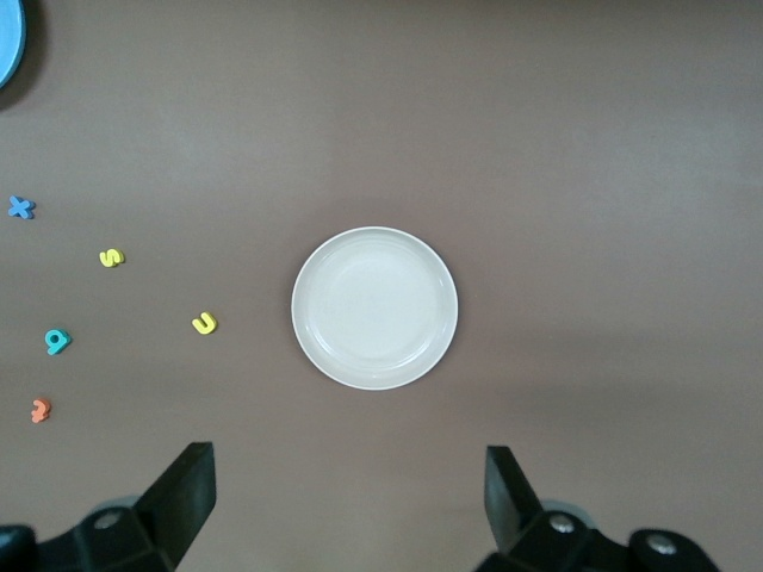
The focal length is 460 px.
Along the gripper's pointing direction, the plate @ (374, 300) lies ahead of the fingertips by 41 centimeters.
